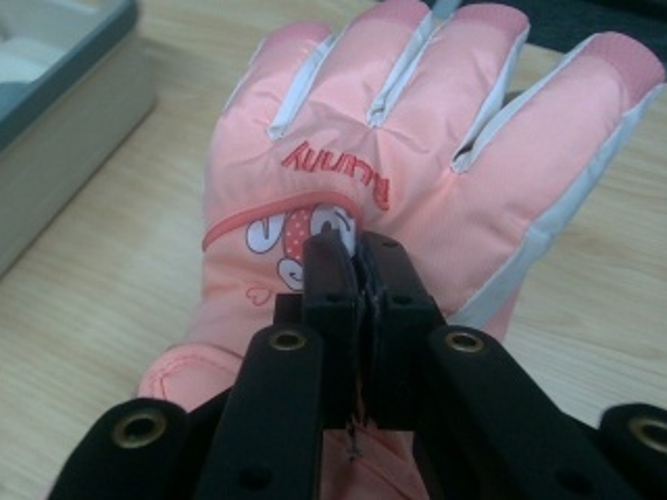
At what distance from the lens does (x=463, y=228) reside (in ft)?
0.439

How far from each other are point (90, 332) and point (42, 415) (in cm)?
4.9

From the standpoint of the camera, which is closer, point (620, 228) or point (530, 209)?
point (530, 209)

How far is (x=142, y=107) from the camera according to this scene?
328 mm

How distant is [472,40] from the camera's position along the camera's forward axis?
6.40 inches

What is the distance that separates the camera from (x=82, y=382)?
24.2 cm

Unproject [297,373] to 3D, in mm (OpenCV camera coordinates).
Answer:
(-5, 18, 65)

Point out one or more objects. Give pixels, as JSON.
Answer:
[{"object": "pink ski glove", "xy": [363, 134]}]

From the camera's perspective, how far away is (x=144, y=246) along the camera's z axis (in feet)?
0.937

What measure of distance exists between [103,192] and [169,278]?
8.6cm

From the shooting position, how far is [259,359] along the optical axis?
67 mm

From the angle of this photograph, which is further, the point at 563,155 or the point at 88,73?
the point at 88,73

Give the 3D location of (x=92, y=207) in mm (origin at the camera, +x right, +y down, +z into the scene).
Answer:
(-164, -29, 297)

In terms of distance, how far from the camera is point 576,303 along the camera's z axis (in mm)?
288

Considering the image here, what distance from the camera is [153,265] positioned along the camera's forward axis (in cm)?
27.9

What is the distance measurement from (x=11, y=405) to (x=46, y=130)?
15.5cm

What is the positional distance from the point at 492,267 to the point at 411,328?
60 mm

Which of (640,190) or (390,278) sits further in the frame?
(640,190)
